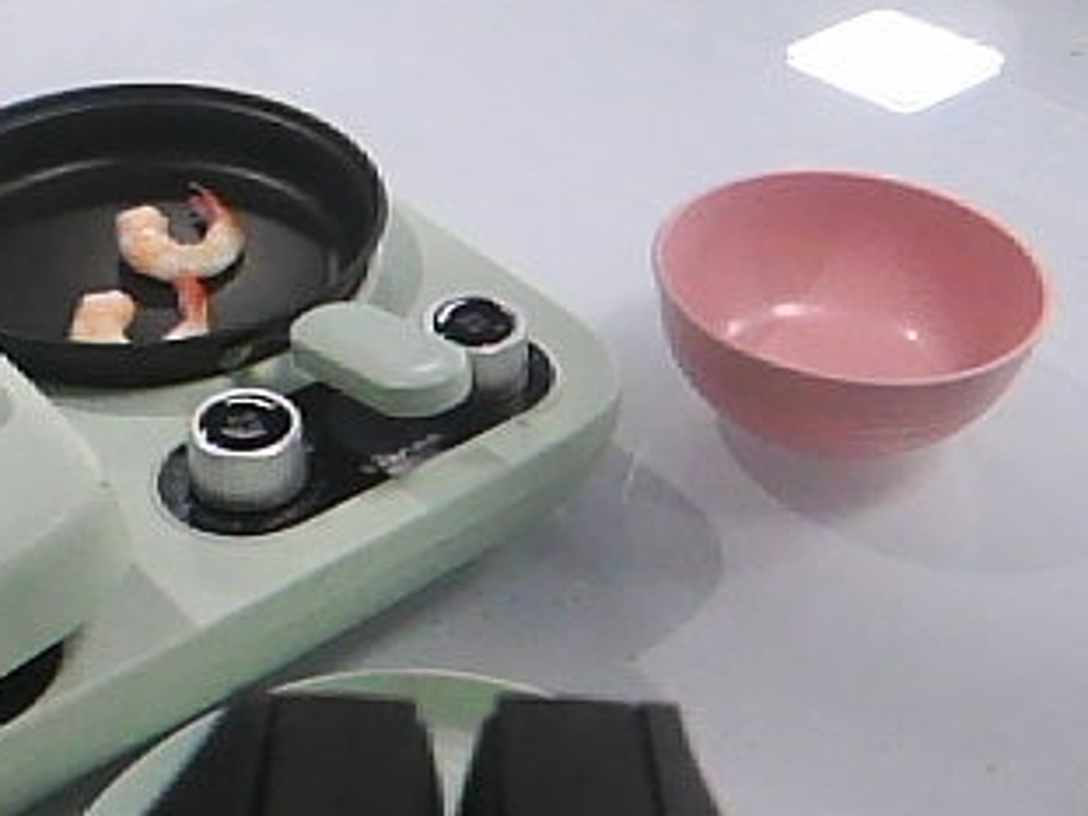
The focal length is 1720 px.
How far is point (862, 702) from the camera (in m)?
0.520
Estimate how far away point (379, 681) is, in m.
0.501
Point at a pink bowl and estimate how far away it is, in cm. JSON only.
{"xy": [848, 313], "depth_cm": 64.2}
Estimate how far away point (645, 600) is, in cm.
55.2
